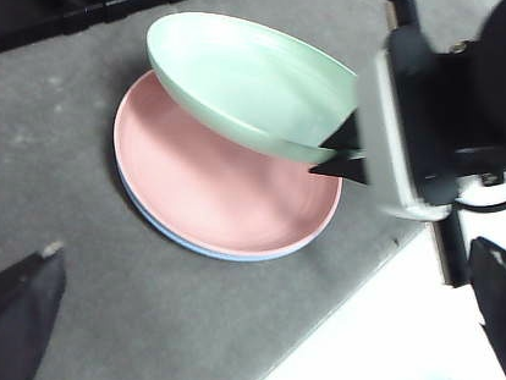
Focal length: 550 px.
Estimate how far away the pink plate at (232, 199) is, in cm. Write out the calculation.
Actual size: about 18.4 cm
Edges: (115, 125), (312, 238)
Size in the image = sqrt((312 - 115)^2 + (238 - 125)^2) = 227 px
Distance = focal length * actual size / size in the image = 550 * 18.4 / 227 = 44.6 cm
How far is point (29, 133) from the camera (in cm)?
45.3
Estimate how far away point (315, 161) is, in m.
0.364
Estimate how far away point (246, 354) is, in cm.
40.3
